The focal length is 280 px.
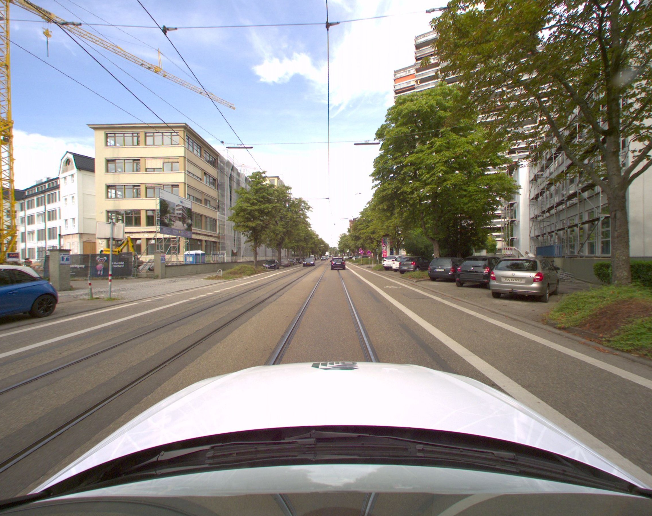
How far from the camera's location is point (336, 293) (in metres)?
11.4

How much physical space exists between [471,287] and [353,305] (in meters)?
7.62

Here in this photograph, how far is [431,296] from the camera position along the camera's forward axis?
10463 millimetres

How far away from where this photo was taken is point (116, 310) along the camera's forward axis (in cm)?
886

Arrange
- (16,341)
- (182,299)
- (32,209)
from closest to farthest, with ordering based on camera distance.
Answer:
(16,341) < (182,299) < (32,209)

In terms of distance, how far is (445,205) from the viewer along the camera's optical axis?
24039mm

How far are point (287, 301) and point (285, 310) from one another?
5.69 feet

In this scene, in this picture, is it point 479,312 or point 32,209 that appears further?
point 32,209

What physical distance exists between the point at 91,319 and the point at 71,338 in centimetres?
241

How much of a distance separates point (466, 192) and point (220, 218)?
155ft

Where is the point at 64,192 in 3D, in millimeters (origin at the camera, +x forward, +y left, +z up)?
(50969, 47202, 11754)

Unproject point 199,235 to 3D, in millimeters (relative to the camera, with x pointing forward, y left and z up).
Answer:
(46169, 20781, 3743)

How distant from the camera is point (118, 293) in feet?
42.1

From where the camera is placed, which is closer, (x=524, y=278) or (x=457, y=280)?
(x=524, y=278)

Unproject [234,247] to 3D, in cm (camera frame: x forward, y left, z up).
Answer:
(5749, 1873, 207)

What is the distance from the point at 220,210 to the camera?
52.8 m

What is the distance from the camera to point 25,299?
7.41m

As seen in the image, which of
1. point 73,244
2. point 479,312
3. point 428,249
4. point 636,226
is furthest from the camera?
point 73,244

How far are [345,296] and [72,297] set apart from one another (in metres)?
11.1

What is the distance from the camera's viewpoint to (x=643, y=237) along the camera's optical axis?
12.7 m

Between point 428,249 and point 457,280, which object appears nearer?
point 457,280

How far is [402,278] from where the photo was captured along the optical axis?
1848cm

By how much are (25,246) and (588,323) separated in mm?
104783
